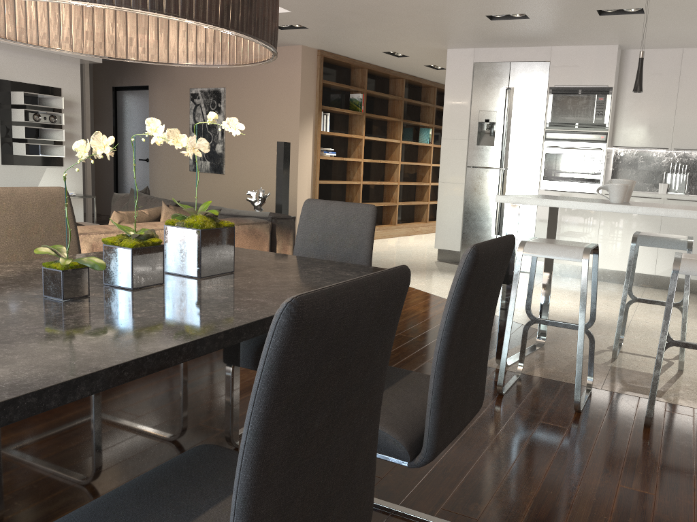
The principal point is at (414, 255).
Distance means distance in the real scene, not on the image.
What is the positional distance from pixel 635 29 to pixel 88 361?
5648 millimetres

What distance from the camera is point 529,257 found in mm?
6839

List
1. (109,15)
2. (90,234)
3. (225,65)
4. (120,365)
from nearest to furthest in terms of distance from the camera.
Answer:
(120,365), (109,15), (225,65), (90,234)

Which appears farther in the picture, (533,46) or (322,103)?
(322,103)

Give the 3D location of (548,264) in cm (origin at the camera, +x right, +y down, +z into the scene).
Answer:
(88, 6, 393)

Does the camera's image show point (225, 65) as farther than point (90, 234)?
No

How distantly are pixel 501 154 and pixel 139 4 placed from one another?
5922 mm

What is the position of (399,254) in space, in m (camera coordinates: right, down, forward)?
(-0.19, -0.01, 7.64)

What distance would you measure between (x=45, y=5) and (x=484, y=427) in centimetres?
220

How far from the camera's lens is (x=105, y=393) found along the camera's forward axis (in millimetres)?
1583

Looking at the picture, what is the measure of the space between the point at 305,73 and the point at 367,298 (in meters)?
6.99

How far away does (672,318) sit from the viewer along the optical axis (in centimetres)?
502

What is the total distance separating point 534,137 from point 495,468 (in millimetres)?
4951

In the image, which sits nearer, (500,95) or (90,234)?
(90,234)

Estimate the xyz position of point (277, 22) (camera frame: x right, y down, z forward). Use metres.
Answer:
(-0.36, -0.62, 1.59)

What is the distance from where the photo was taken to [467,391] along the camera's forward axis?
1.60 m

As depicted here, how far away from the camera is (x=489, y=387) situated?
317cm

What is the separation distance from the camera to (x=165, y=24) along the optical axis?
1353 mm

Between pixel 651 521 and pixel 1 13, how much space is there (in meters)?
2.35

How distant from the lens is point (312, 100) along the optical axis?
297 inches

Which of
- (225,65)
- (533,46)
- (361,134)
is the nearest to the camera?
(225,65)

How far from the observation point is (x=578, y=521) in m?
1.99

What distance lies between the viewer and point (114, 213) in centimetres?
371
